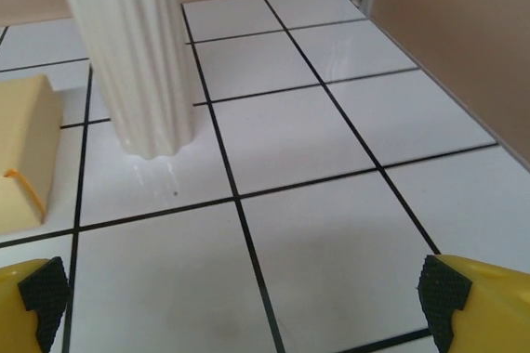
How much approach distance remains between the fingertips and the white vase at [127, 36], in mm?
Approx. 128 millimetres.

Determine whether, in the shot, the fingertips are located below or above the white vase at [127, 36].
The fingertips appear below the white vase at [127, 36] in the shot.

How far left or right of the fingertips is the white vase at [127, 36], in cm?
About 5.8 centimetres to the left.

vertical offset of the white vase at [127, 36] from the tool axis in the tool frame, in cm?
It's 3.6 centimetres up in the gripper's frame.

